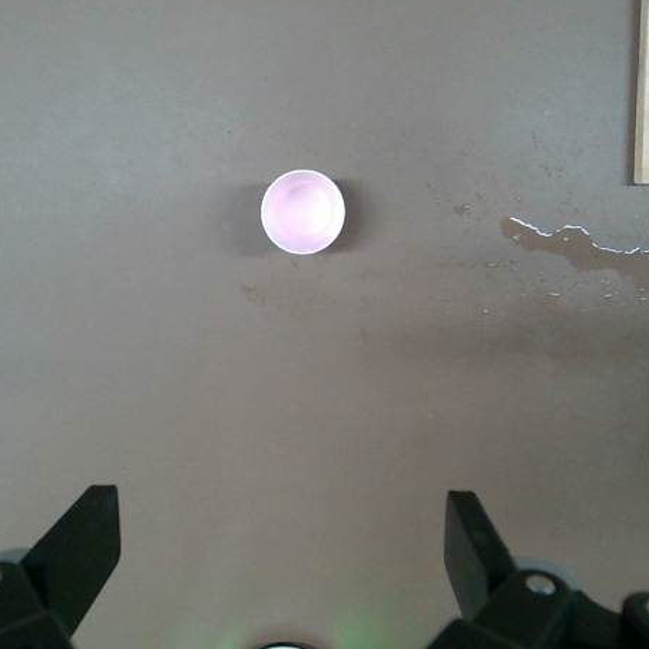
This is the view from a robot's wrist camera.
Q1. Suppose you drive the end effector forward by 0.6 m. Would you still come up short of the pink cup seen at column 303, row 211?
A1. Nope.

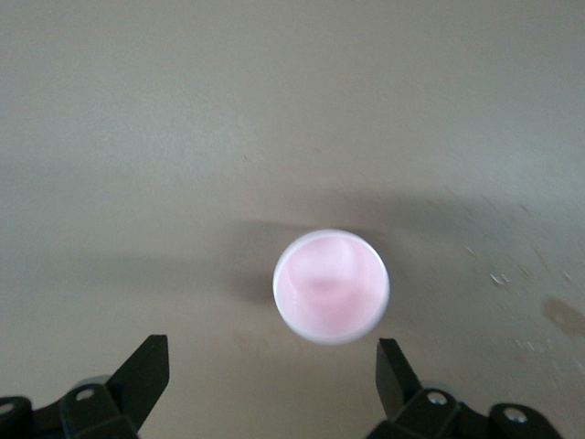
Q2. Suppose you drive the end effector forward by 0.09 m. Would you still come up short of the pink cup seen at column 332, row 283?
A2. Yep.

